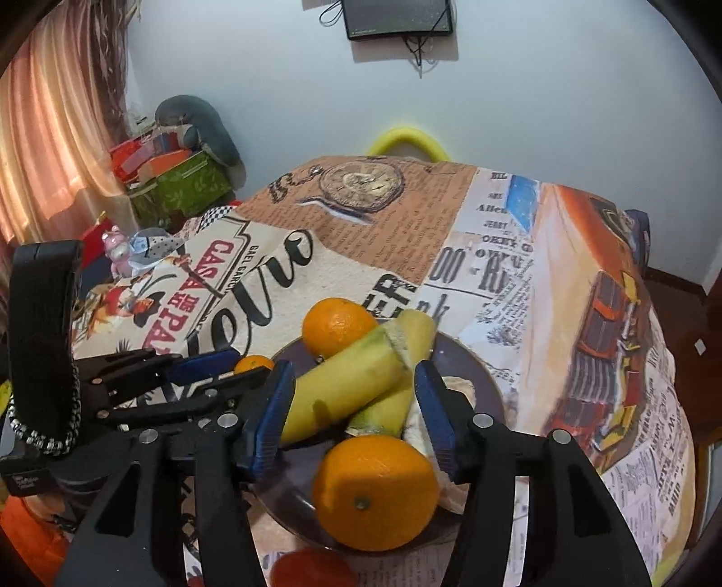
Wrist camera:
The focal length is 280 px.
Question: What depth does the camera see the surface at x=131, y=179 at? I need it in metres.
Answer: 1.028 m

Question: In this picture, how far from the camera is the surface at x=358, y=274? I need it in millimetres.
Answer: 310 mm

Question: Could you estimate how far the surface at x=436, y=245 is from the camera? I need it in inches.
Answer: 12.8 in

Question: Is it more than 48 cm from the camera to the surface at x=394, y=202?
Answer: no

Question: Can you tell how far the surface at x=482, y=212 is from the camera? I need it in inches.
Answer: 13.4 in

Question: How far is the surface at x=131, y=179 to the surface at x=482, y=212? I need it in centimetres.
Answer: 160.4 cm

